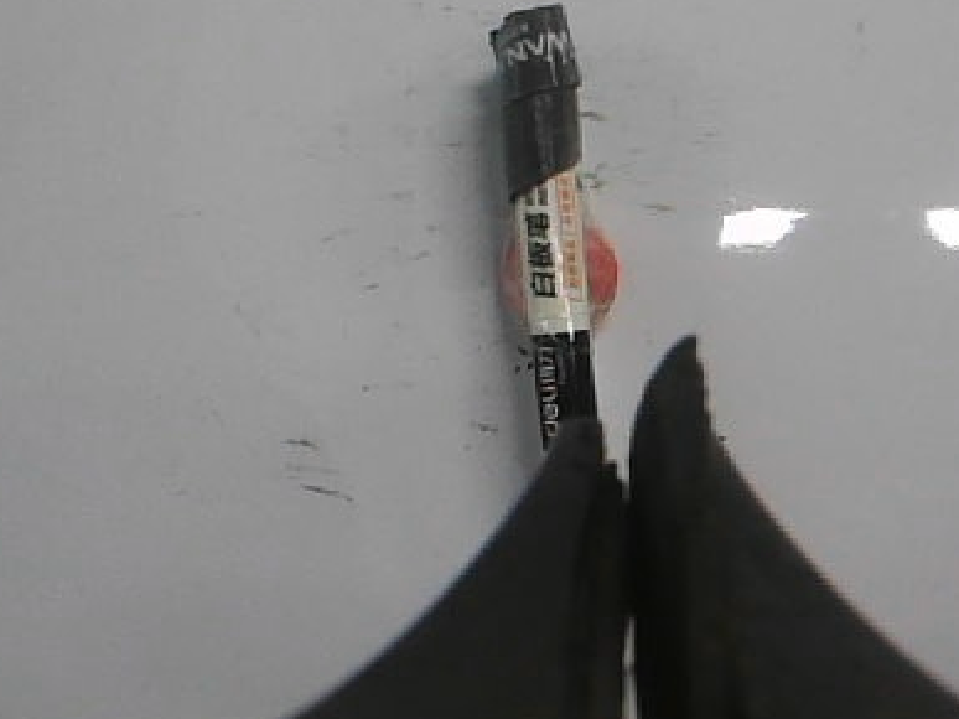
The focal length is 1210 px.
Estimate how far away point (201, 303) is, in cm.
33.4
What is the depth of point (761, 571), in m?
0.088
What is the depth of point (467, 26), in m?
0.334
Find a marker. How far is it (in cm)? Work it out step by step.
Position in the image: (534, 50)
Edge pixels: (515, 230), (584, 222)
Apparent size = √((584 - 515)² + (230 - 222)²) = 69 px
Physical size ≈ 1.7 cm
Distance from the camera = focal length × physical size / apparent size = 1210 × 1.7 / 69 = 29.8 cm
